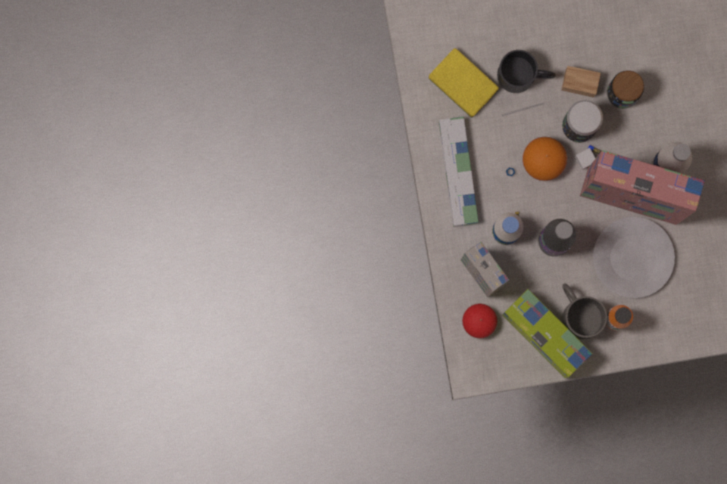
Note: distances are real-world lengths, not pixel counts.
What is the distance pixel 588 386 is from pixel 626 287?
0.771 m

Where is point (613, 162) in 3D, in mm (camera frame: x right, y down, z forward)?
(445, -141, 4595)

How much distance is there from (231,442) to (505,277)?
110.3cm

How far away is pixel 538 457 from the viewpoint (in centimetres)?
556.8

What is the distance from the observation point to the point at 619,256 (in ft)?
15.935

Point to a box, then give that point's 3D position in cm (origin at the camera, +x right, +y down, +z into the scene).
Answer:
[547,333], at (33.8, 16.9, 475.4)

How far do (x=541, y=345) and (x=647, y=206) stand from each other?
323 millimetres

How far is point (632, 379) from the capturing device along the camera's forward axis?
18.318 feet

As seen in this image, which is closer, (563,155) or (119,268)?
(563,155)

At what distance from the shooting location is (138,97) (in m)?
5.628

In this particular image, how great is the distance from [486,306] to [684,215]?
1.333 ft

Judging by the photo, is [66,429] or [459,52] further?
[66,429]

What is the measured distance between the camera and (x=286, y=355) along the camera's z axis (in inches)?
219.79

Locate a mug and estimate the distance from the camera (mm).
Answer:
(583, 315), 4847 mm

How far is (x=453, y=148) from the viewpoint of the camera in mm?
4835

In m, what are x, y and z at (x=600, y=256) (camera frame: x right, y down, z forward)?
(0.444, 0.028, 4.847)

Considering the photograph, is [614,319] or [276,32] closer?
[614,319]

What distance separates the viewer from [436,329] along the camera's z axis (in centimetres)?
559.0

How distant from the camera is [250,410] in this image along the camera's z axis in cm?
557.2
